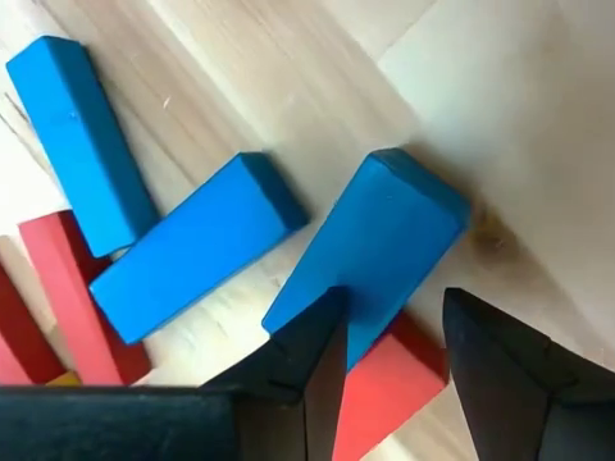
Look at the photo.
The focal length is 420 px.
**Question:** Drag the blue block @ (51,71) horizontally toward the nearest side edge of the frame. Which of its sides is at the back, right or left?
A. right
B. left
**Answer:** A.

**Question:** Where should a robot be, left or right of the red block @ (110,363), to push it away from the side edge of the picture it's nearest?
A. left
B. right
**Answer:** A.

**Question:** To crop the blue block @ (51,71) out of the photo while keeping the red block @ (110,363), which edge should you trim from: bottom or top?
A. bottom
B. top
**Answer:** B.

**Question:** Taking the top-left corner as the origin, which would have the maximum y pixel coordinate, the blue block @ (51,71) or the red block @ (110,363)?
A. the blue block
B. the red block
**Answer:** B.

